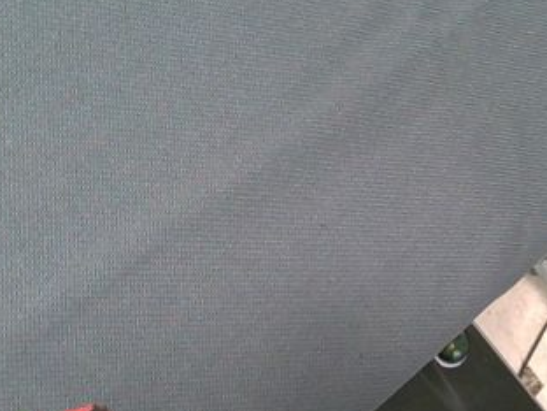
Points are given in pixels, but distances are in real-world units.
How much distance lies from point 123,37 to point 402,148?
0.070 m

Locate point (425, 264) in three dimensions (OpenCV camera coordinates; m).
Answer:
(0.038, 0.015, 0.168)

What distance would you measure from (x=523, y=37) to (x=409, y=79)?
40mm

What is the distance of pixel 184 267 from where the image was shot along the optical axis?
15.4cm

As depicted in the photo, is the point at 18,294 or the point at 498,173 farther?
the point at 498,173

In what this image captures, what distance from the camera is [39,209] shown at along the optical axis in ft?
0.490

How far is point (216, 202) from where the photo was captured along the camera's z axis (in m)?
0.159

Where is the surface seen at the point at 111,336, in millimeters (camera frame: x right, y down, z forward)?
(-33, 27, 147)

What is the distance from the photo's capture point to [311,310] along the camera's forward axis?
15.9 centimetres

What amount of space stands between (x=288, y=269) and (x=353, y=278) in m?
0.016

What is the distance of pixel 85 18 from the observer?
160 mm

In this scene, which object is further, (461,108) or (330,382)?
(461,108)

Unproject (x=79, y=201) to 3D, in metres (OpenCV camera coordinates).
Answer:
(-0.040, 0.000, 0.152)

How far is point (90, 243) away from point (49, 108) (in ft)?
0.097

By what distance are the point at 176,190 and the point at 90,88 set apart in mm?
28

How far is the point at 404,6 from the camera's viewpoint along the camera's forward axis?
182mm

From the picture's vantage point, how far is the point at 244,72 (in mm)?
167

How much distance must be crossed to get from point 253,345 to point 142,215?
37mm

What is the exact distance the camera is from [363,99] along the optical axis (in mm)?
173

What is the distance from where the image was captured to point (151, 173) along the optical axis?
0.156 meters

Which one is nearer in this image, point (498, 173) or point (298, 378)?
point (298, 378)
